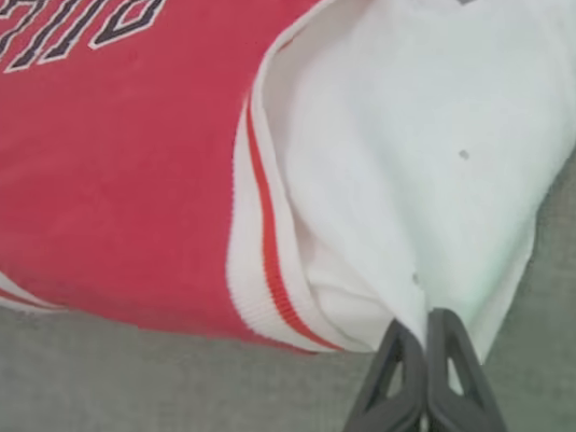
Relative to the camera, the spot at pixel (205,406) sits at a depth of 17 cm.
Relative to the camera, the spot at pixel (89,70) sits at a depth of 22 cm.
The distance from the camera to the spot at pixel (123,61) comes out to 22 cm.
